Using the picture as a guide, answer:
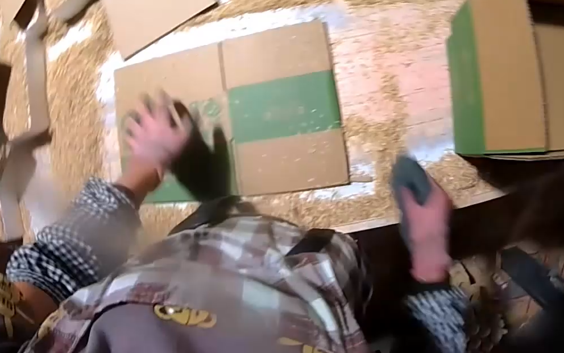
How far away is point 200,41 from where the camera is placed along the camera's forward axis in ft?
1.881

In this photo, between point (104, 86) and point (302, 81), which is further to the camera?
point (104, 86)

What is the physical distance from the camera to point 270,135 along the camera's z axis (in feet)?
1.858

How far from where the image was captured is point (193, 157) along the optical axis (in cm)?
128.6

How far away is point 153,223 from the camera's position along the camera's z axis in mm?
632

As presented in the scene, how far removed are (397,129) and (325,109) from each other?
120 mm

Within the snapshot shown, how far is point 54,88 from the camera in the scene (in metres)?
0.648

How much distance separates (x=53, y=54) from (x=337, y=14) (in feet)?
2.133

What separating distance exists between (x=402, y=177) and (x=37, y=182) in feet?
2.602

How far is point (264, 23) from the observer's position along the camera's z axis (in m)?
0.552

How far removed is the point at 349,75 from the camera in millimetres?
537

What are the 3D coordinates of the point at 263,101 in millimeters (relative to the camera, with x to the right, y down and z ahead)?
(-30, -123, 567)

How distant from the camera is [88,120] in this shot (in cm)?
63.9

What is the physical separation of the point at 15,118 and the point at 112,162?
286 mm

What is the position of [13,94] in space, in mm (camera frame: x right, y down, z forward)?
(-619, -158, 612)

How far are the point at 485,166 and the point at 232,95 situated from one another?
0.445 m

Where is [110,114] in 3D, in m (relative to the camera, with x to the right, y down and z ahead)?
(-0.344, -0.114, 0.634)

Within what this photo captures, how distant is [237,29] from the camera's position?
56.3 cm

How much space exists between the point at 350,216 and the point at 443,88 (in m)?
0.254
